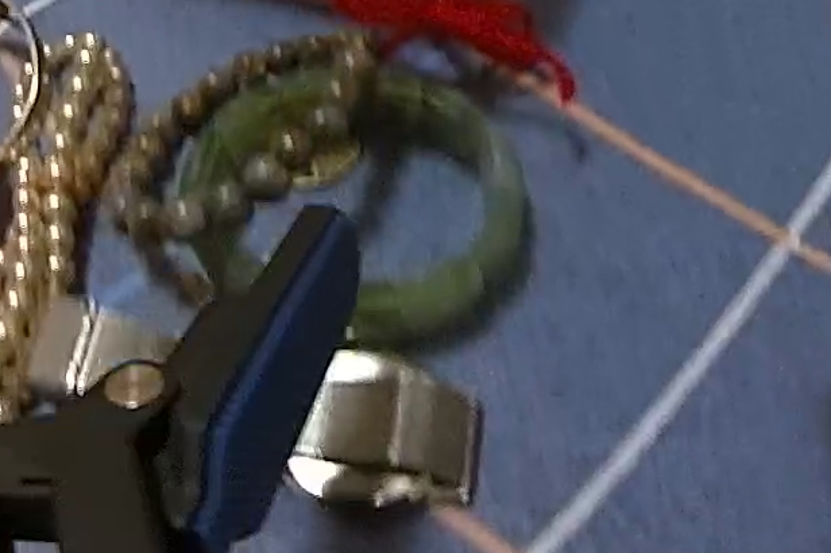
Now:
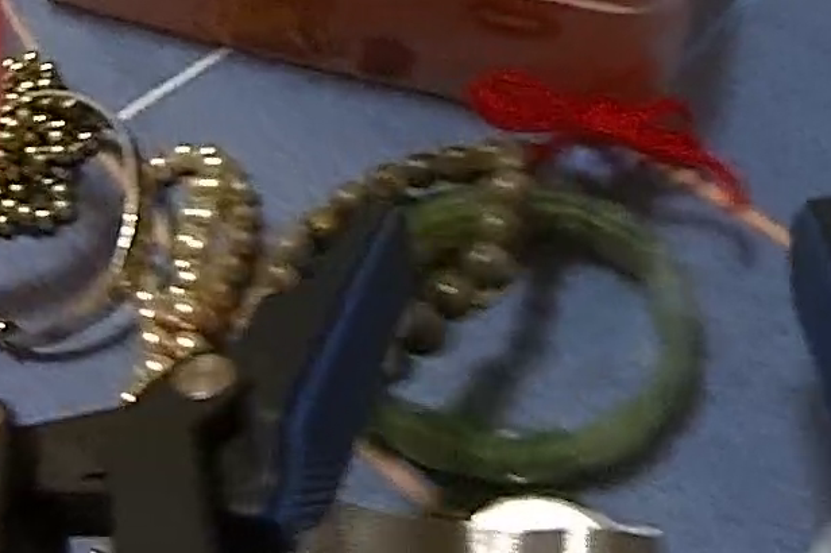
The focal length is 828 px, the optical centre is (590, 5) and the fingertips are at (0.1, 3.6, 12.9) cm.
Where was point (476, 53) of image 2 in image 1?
out of view
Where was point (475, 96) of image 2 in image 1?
out of view
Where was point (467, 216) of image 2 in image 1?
[316, 91]
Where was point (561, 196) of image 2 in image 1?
[404, 78]
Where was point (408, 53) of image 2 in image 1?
out of view
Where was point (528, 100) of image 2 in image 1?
out of view
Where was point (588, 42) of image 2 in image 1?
out of view
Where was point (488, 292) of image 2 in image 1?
[328, 157]
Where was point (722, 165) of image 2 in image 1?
[562, 68]
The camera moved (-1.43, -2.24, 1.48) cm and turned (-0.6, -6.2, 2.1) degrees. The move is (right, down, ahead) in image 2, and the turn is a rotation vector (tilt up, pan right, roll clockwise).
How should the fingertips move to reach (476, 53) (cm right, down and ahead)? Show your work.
In image 1: out of view, so can't triangulate
Depth by eye ≈ 18.4 cm
Right of the camera = (x - centre x) × depth / focal length = (476 - 590) × 18.4 / 828 = -2.5 cm
Down from the camera = (y - centre y) × depth / focal length = (53 - 5) × 18.4 / 828 = 1.1 cm
Offset = (right, down, depth) - fingertips = (-2.5, 1.1, 18.4) - (0.1, 3.6, 12.9) = (-2.6, -2.5, 5.5) cm
Between the fingers? no
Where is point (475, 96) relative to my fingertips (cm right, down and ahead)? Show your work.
In image 1: out of view, so can't triangulate
Depth by eye ≈ 16.9 cm
Right of the camera = (x - centre x) × depth / focal length = (475 - 590) × 16.9 / 828 = -2.3 cm
Down from the camera = (y - centre y) × depth / focal length = (96 - 5) × 16.9 / 828 = 1.9 cm
Offset = (right, down, depth) - fingertips = (-2.3, 1.9, 16.9) - (0.1, 3.6, 12.9) = (-2.4, -1.7, 4.0) cm
Between the fingers? no
